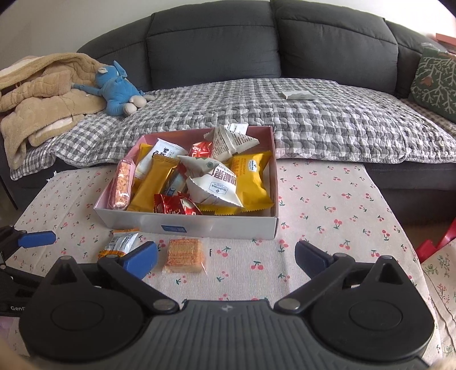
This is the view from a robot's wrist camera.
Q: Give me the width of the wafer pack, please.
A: about 4.2 cm
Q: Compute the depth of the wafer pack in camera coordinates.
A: about 22.2 cm
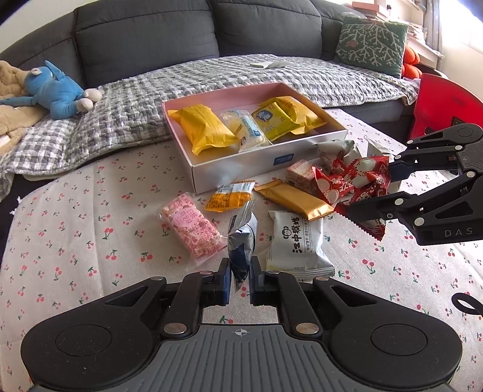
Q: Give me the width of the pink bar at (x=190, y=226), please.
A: about 3.3 cm
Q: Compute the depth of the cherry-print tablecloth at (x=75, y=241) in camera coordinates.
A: about 22.6 cm
